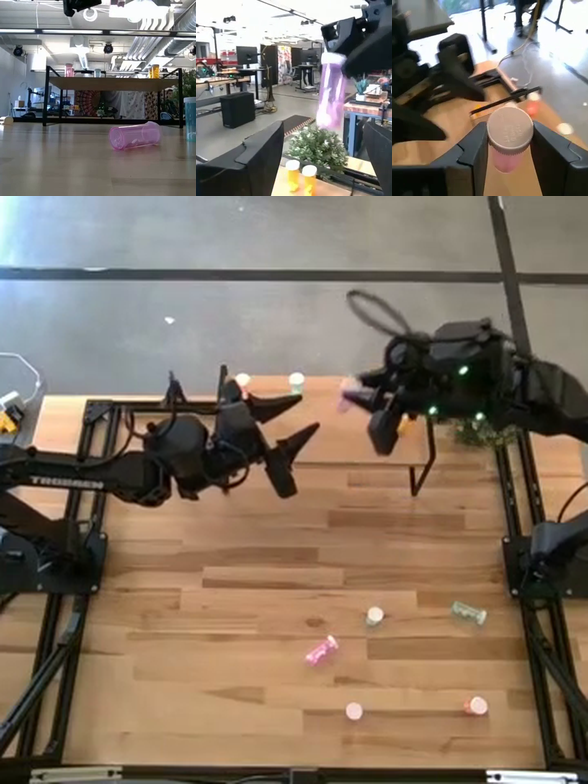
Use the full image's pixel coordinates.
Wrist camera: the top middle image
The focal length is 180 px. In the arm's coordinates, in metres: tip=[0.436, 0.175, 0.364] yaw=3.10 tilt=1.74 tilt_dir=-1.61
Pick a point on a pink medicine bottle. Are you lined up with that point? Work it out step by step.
Pink medicine bottle: at (330, 90)
Where the gripper would land, going straight down: (327, 130)
Gap right in the image ≈ 0.002 m
Gap up in the image ≈ 0.003 m
Image right, in the arm's axes = (cos(yaw), sin(yaw)) = (cos(3.10), sin(3.10)) = (-0.999, 0.042)
Image up, in the arm's axes = (-sin(yaw), cos(yaw)) = (-0.042, -0.999)
Move = gap right × image right + gap up × image up = 0.002 × (-0.999, 0.042) + 0.003 × (-0.042, -0.999) = (-0.002, -0.003) m
Goal = tip + move = (0.436, 0.175) + (-0.002, -0.003) = (0.434, 0.172) m
Distance to move = √((-0.002)² + (-0.003)²) = 0.004 m
Lined up (within 0.02 m)? 0.004 < 0.02, so yes
